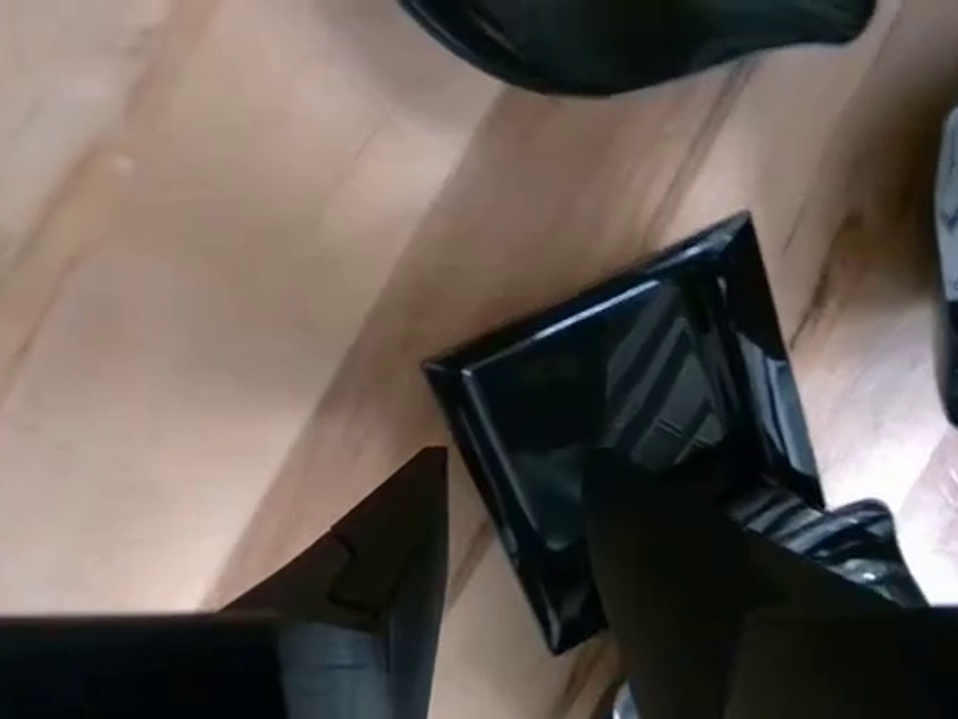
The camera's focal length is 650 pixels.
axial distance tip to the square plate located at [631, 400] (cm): 0.9
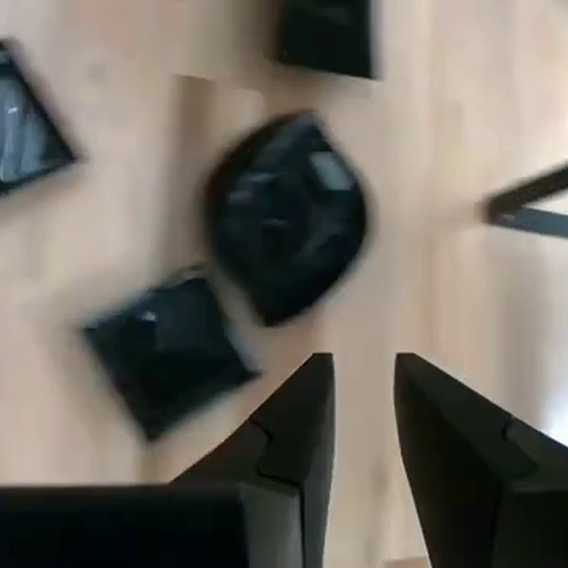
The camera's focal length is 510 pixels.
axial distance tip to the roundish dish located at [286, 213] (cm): 14.6
